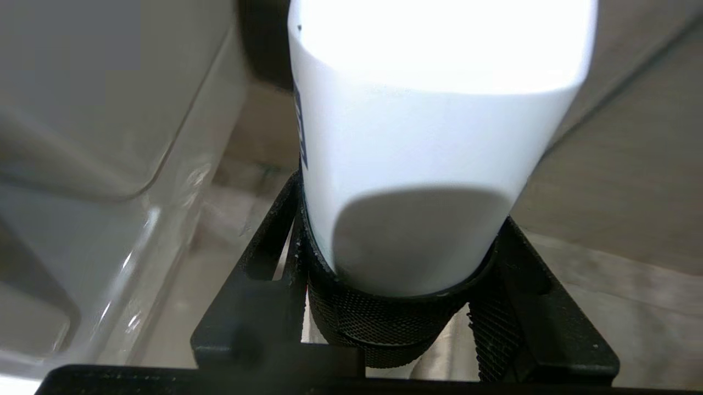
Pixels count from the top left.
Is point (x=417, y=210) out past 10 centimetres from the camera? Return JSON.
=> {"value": false}
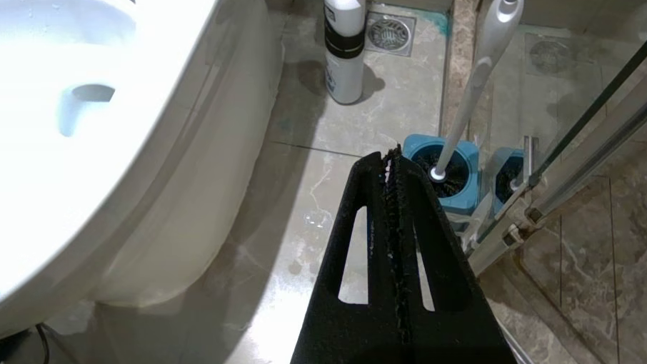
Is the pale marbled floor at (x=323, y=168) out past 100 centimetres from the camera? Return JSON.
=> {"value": false}
